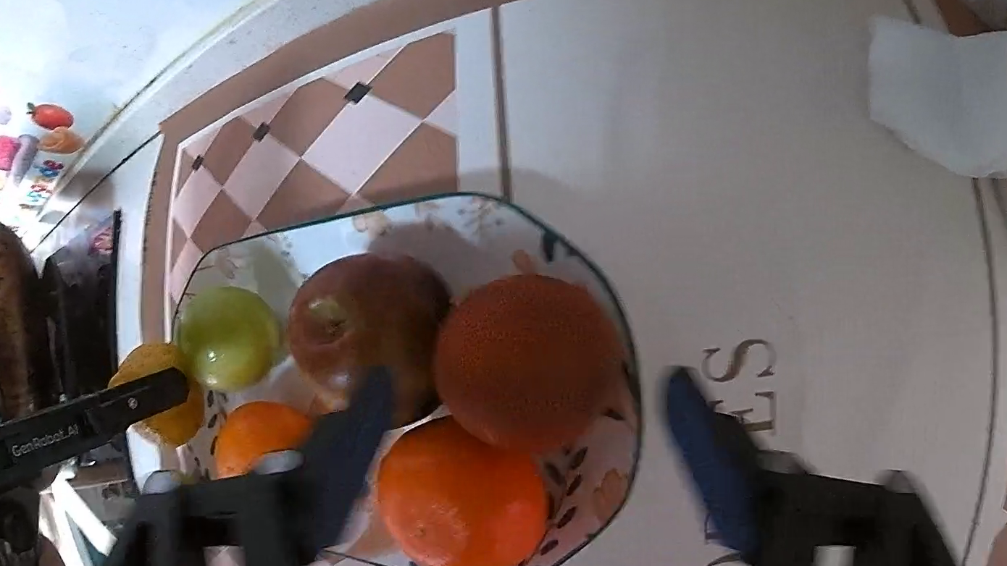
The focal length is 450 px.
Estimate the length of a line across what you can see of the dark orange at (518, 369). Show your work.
Actual span ≈ 4.6 cm
Edge pixels: (456, 419), (600, 304)
Span in the image = √((600 − 456)² + (419 − 304)²) = 184 px
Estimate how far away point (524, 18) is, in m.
0.202
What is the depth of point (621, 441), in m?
0.141
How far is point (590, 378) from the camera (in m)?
0.104
